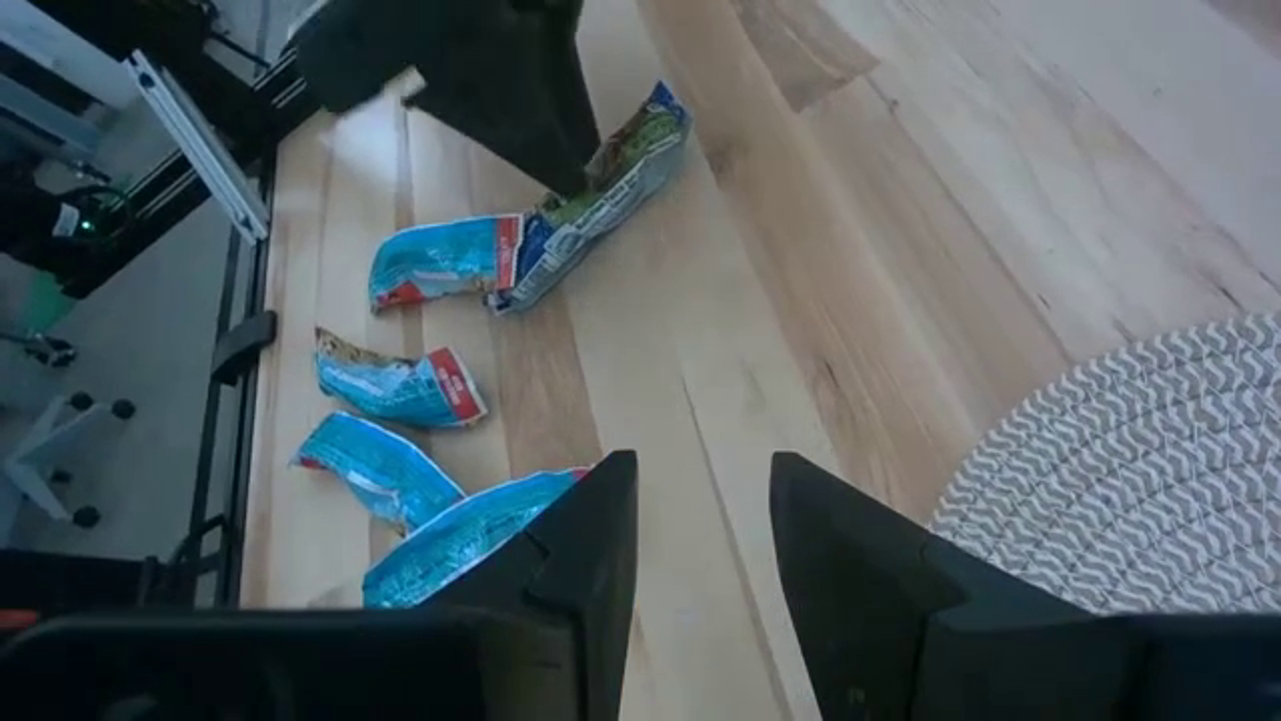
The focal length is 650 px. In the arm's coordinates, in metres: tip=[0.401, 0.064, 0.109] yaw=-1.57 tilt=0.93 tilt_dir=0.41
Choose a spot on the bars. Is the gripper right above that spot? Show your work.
Bars: pixel (443, 381)
Where the gripper would land: (855, 577)
Gap right in the image ≈ -0.164 m
Gap up in the image ≈ 0.093 m
Image right, in the arm's axes = (cos(yaw), sin(yaw)) = (cos(-1.57), sin(-1.57)) = (0.001, -1.000)
Image up, in the arm's axes = (-sin(yaw), cos(yaw)) = (1.000, 0.001)
Move = gap right * image right + gap up * image up = -0.164 * (0.001, -1.000) + 0.093 * (1.000, 0.001) = (0.093, 0.164) m
Goal = tip + move = (0.401, 0.064) + (0.093, 0.164) = (0.494, 0.228) m
Distance to move = sqrt(0.093^2 + 0.164^2) = 0.189 m
Lined up (within 0.02 m)? 0.189 >= 0.02, so no
